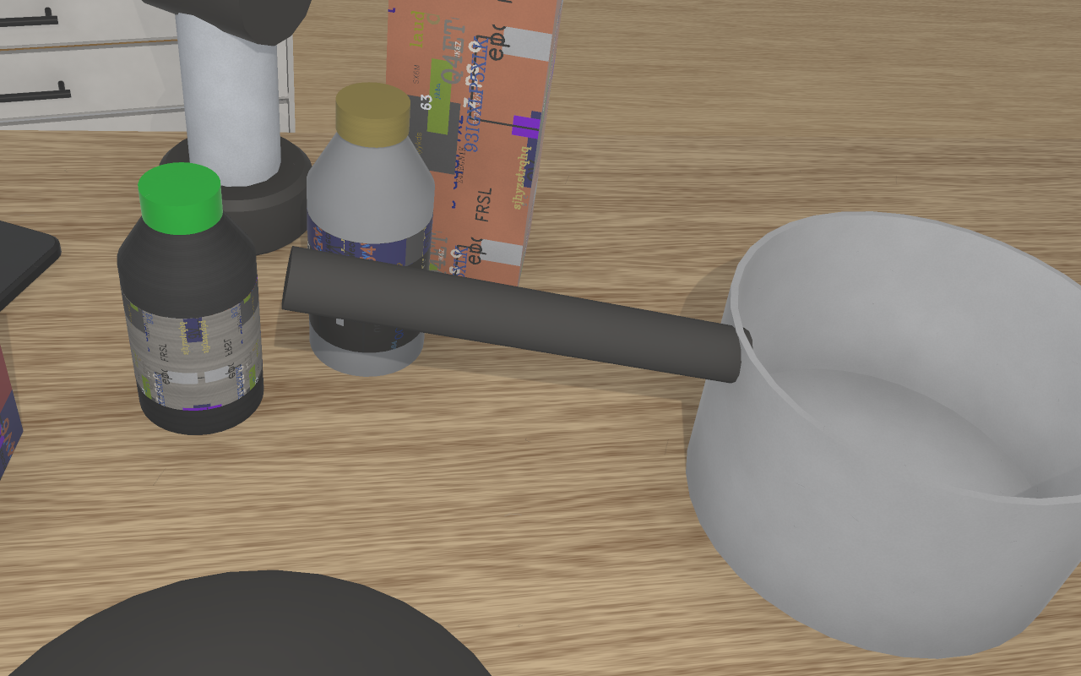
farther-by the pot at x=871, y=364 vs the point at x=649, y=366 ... 0.136 meters.
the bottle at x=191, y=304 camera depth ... 0.420 meters.
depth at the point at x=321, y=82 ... 2.103 meters.
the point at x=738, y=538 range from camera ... 0.436 meters.
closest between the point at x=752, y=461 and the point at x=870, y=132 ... The point at x=752, y=461.
